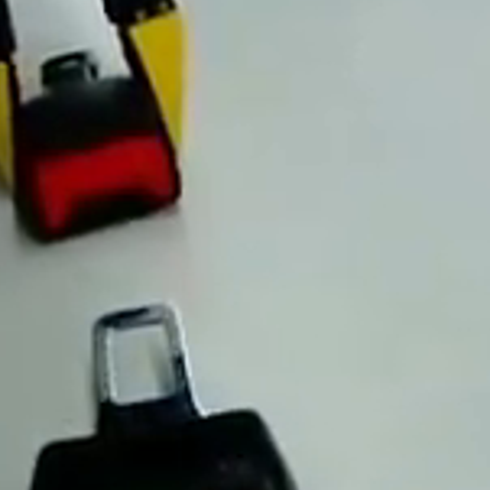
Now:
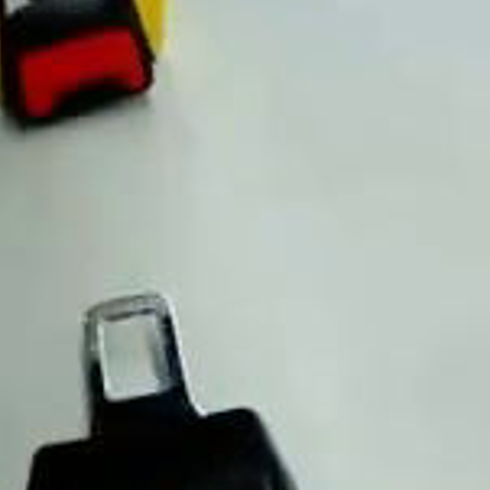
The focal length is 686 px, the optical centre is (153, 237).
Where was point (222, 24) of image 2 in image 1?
[241, 110]
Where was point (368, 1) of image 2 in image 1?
[393, 82]
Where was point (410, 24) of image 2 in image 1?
[438, 105]
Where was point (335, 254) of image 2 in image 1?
[366, 367]
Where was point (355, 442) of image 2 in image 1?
out of view
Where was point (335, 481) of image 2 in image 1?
out of view
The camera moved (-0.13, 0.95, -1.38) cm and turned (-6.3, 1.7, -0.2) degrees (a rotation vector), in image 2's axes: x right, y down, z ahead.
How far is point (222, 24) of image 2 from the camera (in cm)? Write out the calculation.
Match in image 1: (241, 110)
Lens distortion: too large to triangulate
Estimated depth ~ 28.3 cm
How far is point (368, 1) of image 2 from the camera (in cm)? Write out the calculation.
Match in image 1: (393, 82)
Lens distortion: too large to triangulate
Estimated depth ~ 28.6 cm
